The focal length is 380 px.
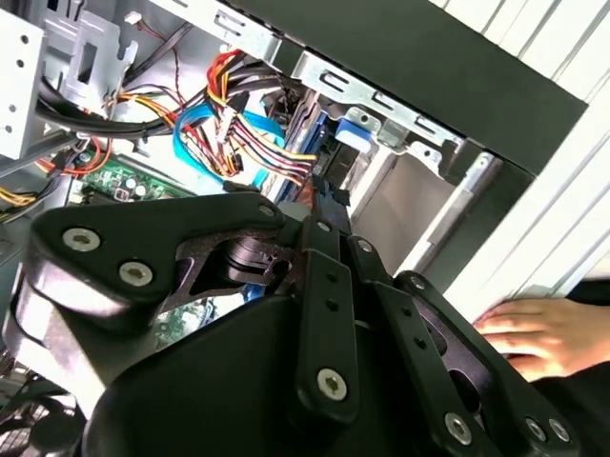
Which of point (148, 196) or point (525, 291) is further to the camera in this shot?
point (525, 291)

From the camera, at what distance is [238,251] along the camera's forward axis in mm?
108

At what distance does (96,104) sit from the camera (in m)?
0.266

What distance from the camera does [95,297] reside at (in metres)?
0.064

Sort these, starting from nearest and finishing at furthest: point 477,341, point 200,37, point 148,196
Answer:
point 477,341, point 200,37, point 148,196

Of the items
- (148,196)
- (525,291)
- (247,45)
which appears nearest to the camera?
(247,45)

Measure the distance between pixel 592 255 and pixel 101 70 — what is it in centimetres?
50.0

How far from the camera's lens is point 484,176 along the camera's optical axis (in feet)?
0.593

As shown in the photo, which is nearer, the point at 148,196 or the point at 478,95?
the point at 478,95

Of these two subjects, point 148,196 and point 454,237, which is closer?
point 454,237

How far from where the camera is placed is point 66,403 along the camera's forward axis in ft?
1.207

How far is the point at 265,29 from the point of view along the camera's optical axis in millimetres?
151

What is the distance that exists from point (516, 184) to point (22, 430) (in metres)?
0.437

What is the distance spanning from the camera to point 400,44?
5.96 inches

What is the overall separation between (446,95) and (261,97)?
19.2 cm

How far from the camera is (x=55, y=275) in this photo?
0.064 meters

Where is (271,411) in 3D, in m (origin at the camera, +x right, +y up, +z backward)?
(-0.005, -0.031, -0.063)

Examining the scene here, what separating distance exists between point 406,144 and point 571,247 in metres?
0.327

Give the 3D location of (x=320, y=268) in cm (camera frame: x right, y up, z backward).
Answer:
(0.4, -1.1, -9.4)

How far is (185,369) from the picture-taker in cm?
6.2

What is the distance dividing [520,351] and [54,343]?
1.456 feet

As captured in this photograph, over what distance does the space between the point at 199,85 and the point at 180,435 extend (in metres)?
0.307

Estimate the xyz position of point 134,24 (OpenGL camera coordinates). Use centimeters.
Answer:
(-13.2, 15.9, -29.3)
